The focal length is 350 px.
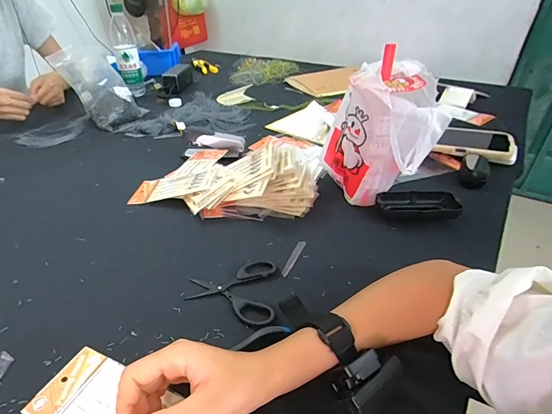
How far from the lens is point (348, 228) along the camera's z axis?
1.620ft

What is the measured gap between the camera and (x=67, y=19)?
1724 millimetres

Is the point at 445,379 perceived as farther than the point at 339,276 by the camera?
No

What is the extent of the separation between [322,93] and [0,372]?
91.1cm

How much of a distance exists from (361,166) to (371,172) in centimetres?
1.6

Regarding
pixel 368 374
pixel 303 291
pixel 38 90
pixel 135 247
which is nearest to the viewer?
pixel 368 374

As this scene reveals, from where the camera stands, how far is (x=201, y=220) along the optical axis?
516mm

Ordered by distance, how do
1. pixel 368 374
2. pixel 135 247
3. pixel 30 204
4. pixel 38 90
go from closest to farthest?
1. pixel 368 374
2. pixel 135 247
3. pixel 30 204
4. pixel 38 90

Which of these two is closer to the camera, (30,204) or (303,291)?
(303,291)

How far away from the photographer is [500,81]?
2.011m

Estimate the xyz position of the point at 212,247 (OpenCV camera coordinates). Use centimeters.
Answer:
(-8.6, 5.5, 46.1)

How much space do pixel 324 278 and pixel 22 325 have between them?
339 millimetres

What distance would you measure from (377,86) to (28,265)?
0.489 m

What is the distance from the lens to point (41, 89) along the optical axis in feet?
2.812

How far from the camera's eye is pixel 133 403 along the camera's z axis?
0.232 metres

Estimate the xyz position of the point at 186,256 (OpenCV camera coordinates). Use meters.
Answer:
(-0.117, 0.065, 0.445)

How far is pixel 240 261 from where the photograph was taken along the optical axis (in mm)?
440

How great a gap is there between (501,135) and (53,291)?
2.492ft

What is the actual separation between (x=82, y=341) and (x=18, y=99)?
71.7cm

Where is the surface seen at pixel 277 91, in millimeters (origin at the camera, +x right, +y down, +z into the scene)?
(-1, -337, 1074)

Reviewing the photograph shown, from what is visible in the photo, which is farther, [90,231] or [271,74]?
[271,74]

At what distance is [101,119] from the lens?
0.793 m

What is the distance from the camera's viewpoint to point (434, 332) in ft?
1.082
